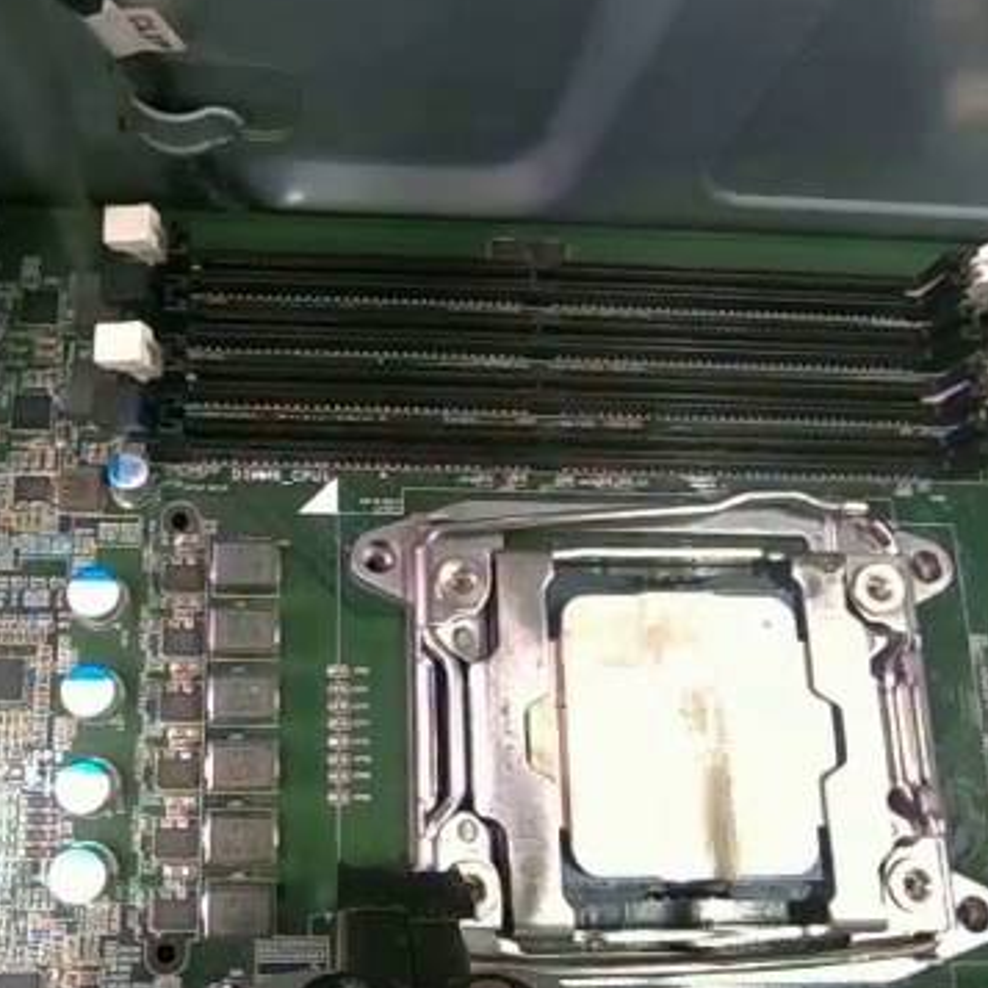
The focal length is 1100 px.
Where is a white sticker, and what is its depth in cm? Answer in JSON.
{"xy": [131, 31], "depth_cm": 15.6}
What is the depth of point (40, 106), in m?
0.171
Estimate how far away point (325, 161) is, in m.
0.192
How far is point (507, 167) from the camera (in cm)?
19.3
